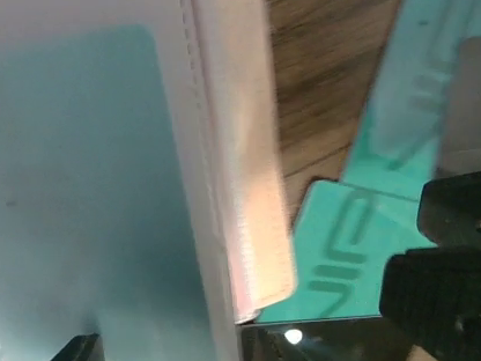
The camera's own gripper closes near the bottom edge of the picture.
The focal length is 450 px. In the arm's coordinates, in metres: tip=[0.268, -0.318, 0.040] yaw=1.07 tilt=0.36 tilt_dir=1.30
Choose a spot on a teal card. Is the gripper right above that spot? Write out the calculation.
Teal card: at (57, 203)
Where the gripper would land: (145, 296)
Error right in the image ≈ -0.019 m
Error up in the image ≈ 0.028 m
Image right, in the arm's axes = (cos(yaw), sin(yaw)) = (cos(1.07), sin(1.07)) = (0.480, 0.877)
Image up, in the arm's axes = (-sin(yaw), cos(yaw)) = (-0.877, 0.480)
Move = error right × image right + error up × image up = -0.019 × (0.480, 0.877) + 0.028 × (-0.877, 0.480) = (-0.034, -0.003) m
Target = tip + move = (0.268, -0.318) + (-0.034, -0.003) = (0.234, -0.321) m
Distance to move = √((-0.034)² + (-0.003)²) = 0.034 m
Lined up (within 0.02 m)? 0.034 ≥ 0.02, so no
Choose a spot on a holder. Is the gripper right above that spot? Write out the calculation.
Holder: at (236, 52)
Where the gripper would land: (145, 296)
Error right in the image ≈ 0.026 m
Error up in the image ≈ 0.060 m
Image right, in the arm's axes = (cos(yaw), sin(yaw)) = (cos(1.07), sin(1.07)) = (0.480, 0.877)
Image up, in the arm's axes = (-sin(yaw), cos(yaw)) = (-0.877, 0.480)
Move = error right × image right + error up × image up = 0.026 × (0.480, 0.877) + 0.060 × (-0.877, 0.480) = (-0.040, 0.052) m
Target = tip + move = (0.268, -0.318) + (-0.040, 0.052) = (0.228, -0.266) m
Distance to move = √((-0.040)² + 0.052²) = 0.066 m
Lined up (within 0.02 m)? 0.066 ≥ 0.02, so no
